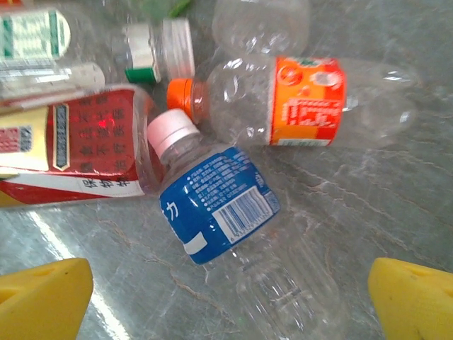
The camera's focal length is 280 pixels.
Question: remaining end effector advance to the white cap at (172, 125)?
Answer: 9 centimetres

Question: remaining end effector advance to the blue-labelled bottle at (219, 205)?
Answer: 5 centimetres

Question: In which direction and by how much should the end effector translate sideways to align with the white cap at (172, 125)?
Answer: 4 centimetres to the left

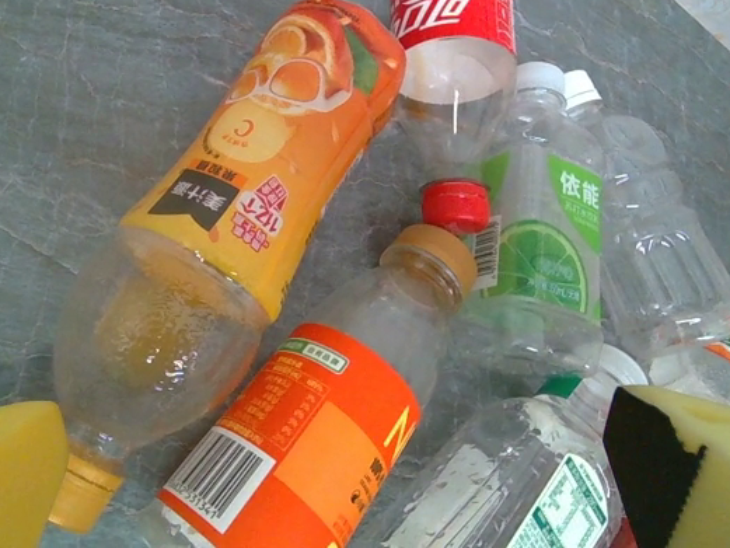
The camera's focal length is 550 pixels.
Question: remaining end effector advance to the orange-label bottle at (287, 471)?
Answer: 4 centimetres

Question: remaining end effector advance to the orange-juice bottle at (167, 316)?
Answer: 6 centimetres

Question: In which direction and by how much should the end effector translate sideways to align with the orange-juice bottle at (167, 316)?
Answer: 5 centimetres to the left

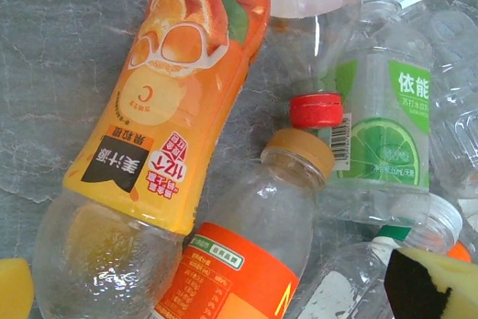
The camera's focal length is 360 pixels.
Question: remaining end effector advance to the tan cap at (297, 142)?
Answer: 11 centimetres

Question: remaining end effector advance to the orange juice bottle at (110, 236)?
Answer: 4 centimetres

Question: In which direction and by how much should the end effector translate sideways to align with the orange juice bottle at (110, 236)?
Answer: 4 centimetres to the left

